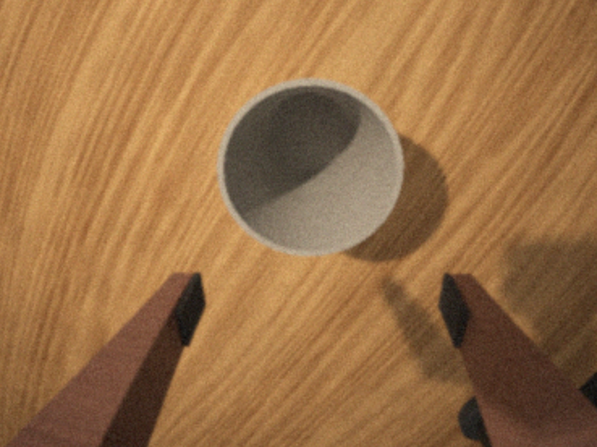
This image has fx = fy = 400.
estimated depth of the cup @ (309,167): 270 millimetres
the surface at (442,167) distance from lens: 272 millimetres
lens-to-surface at (282,222) distance: 212 millimetres
camera-to-surface at (476,83) distance: 245 millimetres
the surface at (227,268) range from camera: 311 millimetres
distance camera to the surface at (563,349): 356 millimetres
the surface at (131,159) depth: 273 millimetres
